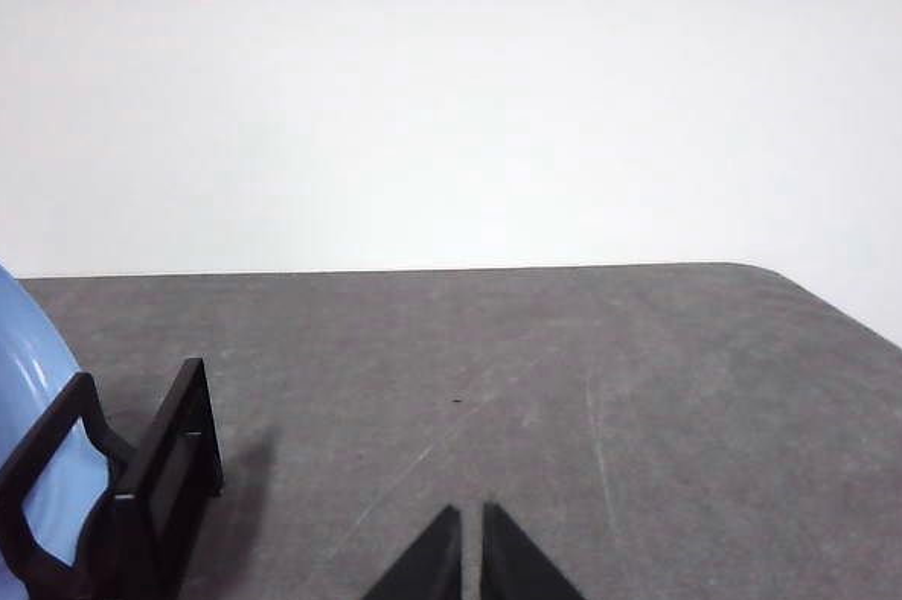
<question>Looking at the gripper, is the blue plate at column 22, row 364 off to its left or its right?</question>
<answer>Left</answer>
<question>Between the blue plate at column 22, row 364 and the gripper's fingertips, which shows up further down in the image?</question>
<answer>The gripper's fingertips</answer>
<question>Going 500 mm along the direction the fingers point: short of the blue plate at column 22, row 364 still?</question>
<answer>No</answer>
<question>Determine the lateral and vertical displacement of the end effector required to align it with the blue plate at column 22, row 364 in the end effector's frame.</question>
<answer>237 mm to the left, 60 mm down</answer>
